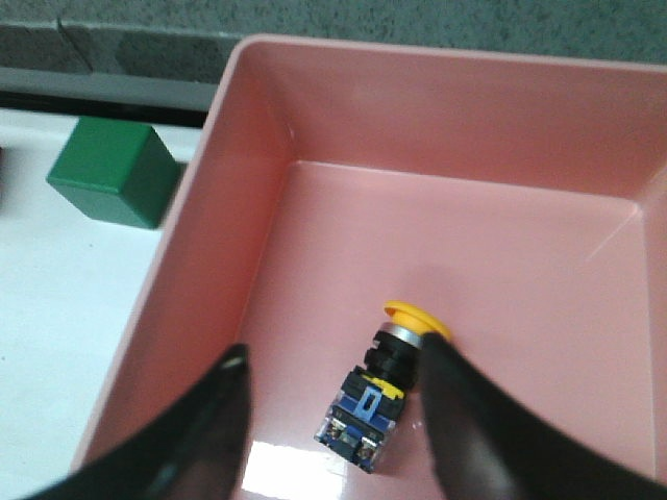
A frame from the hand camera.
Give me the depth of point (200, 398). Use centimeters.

I'd estimate 8.4 centimeters.

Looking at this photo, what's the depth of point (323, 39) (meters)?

Point (323, 39) sits about 0.261 meters away.

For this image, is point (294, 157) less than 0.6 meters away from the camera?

yes

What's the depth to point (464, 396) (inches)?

It's 3.3 inches away.

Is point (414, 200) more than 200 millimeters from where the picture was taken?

yes

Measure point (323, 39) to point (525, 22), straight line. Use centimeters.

My estimate is 9.9 centimeters.

